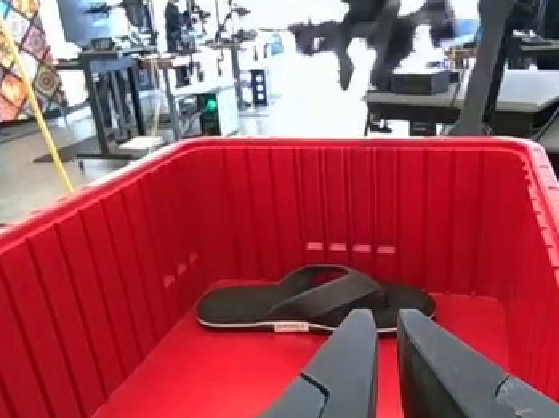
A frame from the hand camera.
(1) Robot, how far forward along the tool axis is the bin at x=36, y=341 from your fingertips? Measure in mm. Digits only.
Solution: 264
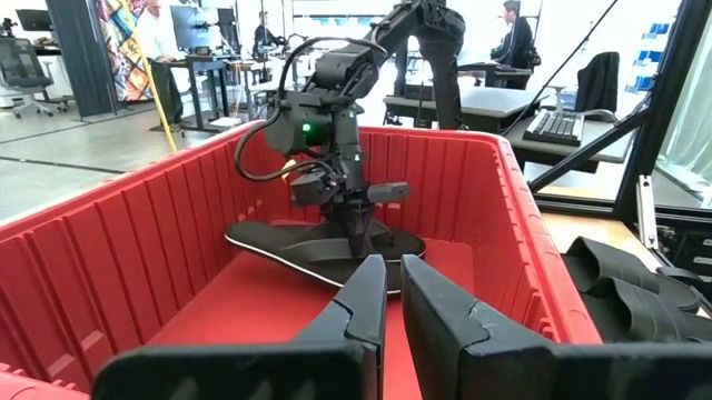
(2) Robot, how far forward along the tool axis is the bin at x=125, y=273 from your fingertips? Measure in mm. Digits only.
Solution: 244
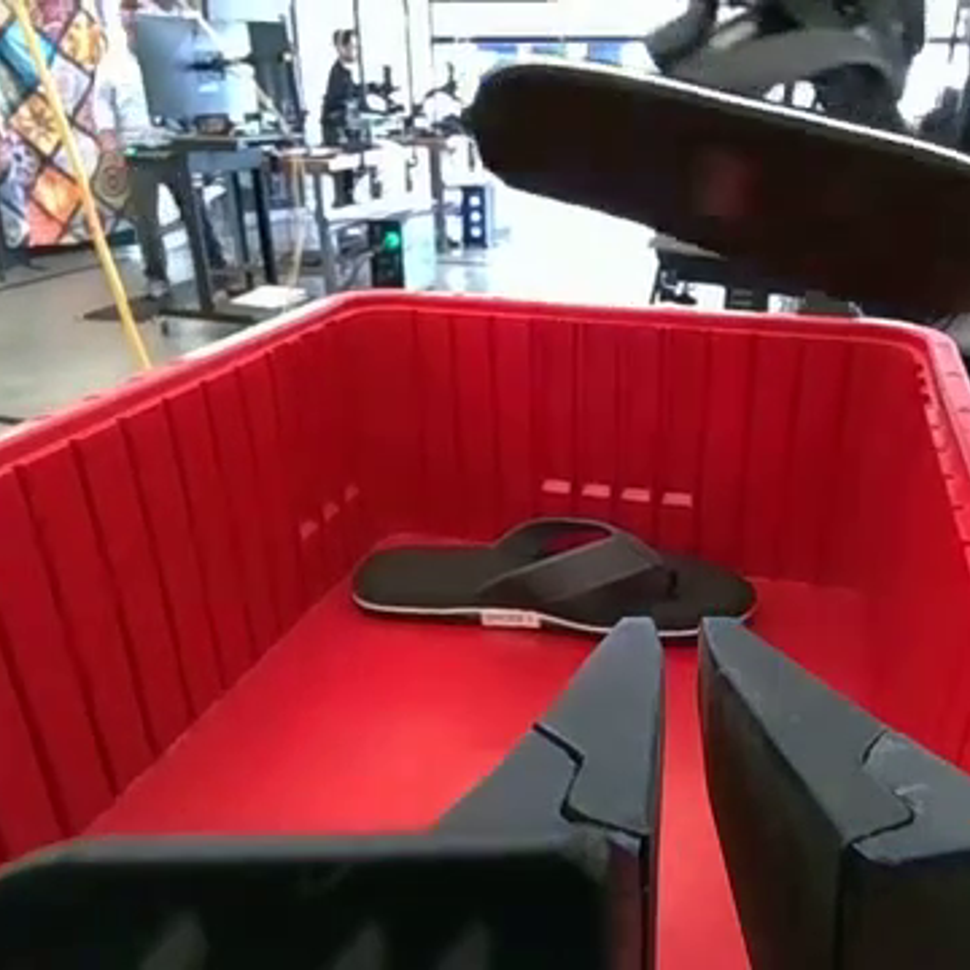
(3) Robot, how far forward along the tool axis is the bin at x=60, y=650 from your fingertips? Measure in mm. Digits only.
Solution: 259
